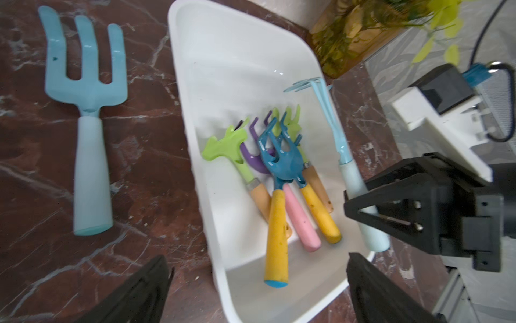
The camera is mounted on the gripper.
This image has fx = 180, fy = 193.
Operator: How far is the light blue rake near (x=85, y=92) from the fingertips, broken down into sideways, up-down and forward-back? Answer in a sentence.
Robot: You'd move 0.177 m to the left, 0.063 m up and 0.133 m forward.
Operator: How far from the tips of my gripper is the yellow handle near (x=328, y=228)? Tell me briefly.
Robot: Close to 0.228 m.
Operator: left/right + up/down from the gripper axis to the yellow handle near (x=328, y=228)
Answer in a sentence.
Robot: Aligning the claw with the yellow handle near (x=328, y=228) in the tool frame takes 0.114 m to the right and 0.130 m down.
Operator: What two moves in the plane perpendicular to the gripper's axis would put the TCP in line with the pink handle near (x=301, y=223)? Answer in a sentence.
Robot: To center the pink handle near (x=301, y=223) on the tool axis, the gripper moves 0.066 m to the right and 0.108 m down.
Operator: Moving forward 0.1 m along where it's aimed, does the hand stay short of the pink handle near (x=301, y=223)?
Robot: yes
